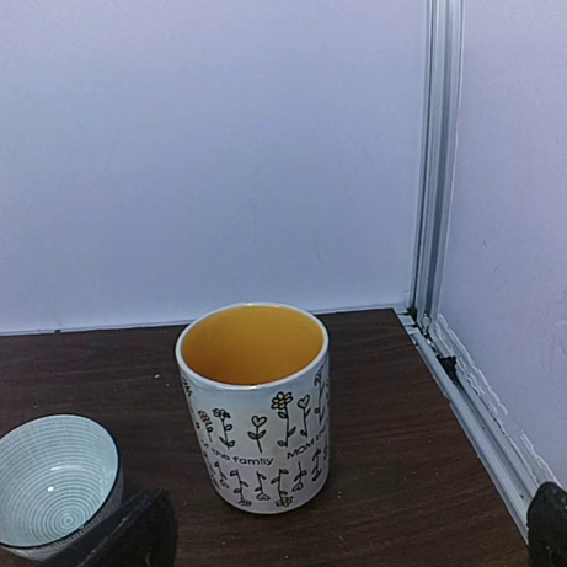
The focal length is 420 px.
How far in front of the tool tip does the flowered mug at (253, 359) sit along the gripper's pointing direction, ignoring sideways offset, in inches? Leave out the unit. 6.8
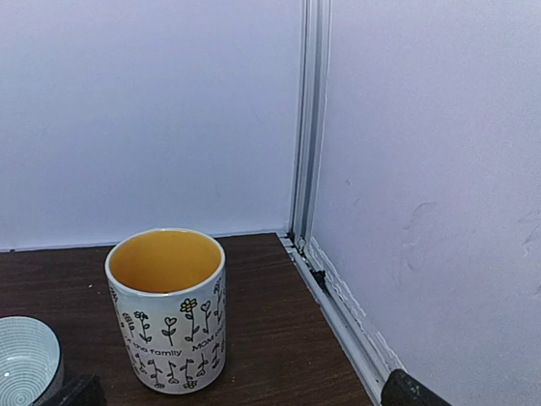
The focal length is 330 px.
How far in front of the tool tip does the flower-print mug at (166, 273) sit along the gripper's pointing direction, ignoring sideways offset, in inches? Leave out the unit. 6.8
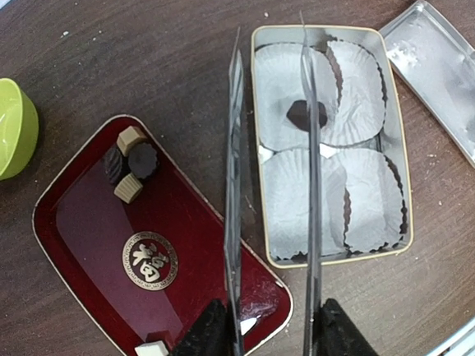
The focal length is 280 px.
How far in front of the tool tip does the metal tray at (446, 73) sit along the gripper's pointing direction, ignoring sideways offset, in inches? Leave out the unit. 8.9
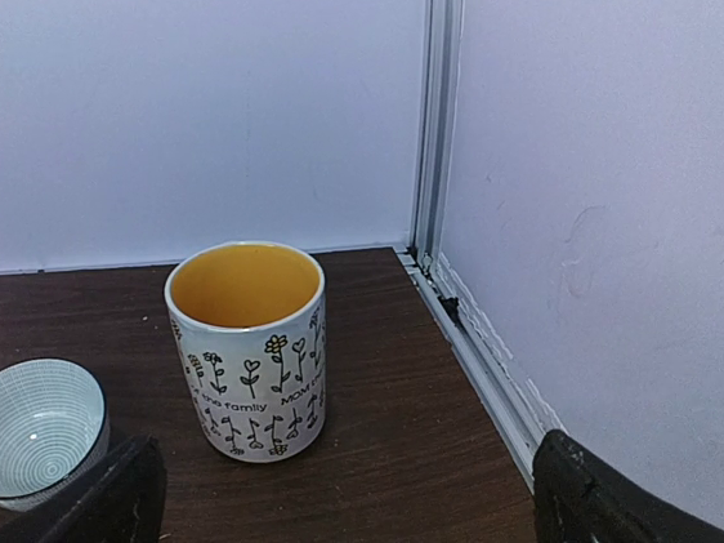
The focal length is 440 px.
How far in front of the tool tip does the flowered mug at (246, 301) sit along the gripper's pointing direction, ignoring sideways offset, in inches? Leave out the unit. 6.8
